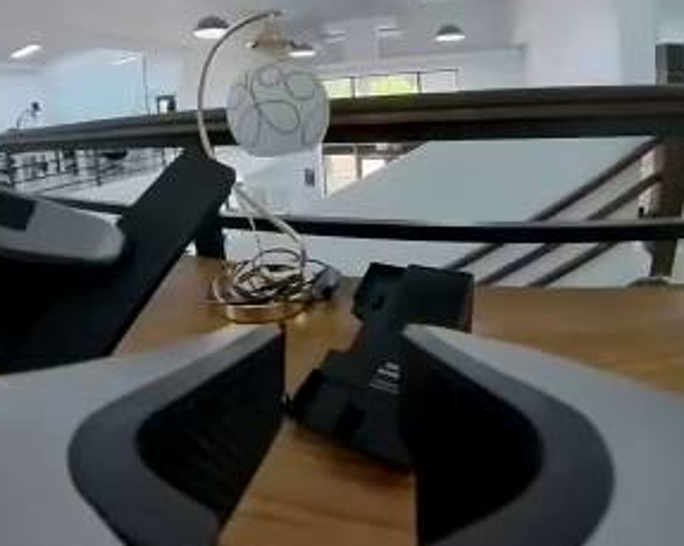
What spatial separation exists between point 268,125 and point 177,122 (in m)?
0.436

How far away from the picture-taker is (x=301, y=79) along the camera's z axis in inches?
15.40

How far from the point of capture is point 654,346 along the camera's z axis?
368mm

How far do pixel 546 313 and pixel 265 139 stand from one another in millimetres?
436

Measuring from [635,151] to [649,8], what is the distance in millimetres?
1649

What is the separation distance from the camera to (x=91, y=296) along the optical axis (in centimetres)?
16.7

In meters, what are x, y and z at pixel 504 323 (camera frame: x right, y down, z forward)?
(0.210, 0.073, 0.468)

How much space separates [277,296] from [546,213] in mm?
1908

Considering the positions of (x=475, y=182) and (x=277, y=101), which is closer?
(x=277, y=101)

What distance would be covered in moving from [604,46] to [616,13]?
37.1cm

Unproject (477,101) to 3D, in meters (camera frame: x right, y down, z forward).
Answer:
(0.222, -0.263, 0.507)

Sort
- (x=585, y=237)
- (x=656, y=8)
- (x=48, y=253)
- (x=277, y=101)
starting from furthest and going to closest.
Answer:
(x=656, y=8) → (x=585, y=237) → (x=277, y=101) → (x=48, y=253)

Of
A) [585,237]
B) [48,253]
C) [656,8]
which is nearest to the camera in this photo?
[48,253]

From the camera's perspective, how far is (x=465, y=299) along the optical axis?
0.361 metres

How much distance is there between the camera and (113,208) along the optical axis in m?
0.934

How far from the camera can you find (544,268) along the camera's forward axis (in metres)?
2.054

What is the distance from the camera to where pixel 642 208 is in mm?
1738

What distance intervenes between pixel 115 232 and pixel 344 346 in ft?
1.055

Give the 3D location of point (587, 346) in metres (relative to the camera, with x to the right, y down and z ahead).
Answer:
(0.287, 0.104, 0.399)

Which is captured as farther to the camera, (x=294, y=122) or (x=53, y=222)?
(x=294, y=122)

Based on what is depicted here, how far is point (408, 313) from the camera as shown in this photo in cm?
36.8

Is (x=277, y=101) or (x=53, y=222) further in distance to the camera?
(x=277, y=101)

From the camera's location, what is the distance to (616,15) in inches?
77.97
